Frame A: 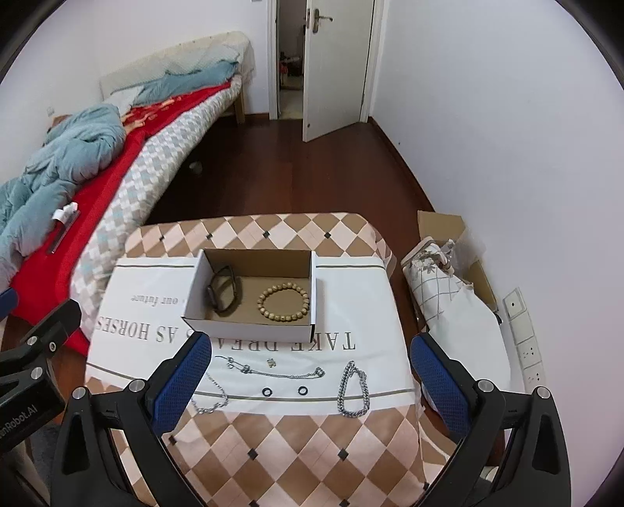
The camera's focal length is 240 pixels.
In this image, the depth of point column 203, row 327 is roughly 306 millimeters.
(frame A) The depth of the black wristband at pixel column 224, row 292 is 390 millimeters.
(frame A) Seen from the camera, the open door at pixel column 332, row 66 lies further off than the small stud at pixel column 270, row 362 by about 974 millimeters.
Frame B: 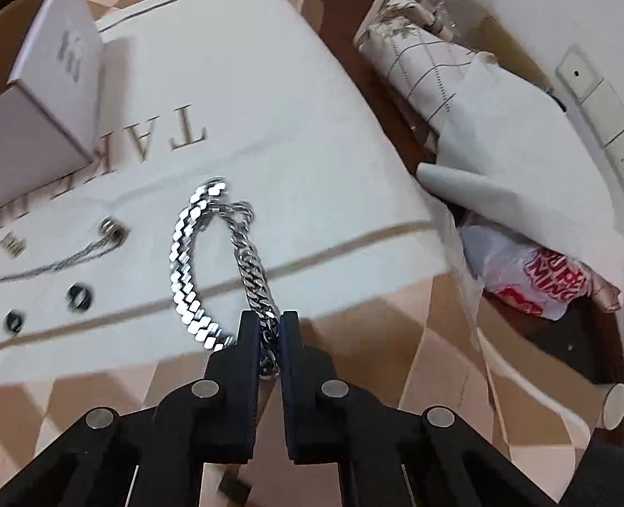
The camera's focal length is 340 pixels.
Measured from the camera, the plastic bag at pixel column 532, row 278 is 452 millimeters away.
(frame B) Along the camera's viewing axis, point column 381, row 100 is 706 millimeters out.
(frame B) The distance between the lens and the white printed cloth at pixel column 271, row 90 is 167 millimeters.
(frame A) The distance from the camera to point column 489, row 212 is 706 millimeters.
